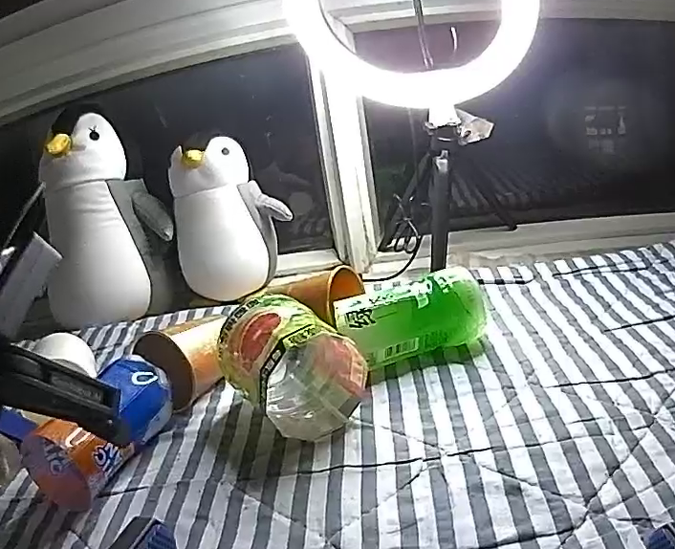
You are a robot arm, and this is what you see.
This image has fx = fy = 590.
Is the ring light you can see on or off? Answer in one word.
On
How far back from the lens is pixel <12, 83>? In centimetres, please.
approx. 71.0 cm
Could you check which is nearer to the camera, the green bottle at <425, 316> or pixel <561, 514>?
pixel <561, 514>
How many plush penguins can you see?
two penguins
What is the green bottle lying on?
a striped cloth
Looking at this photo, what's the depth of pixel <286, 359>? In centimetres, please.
approx. 38.0 cm
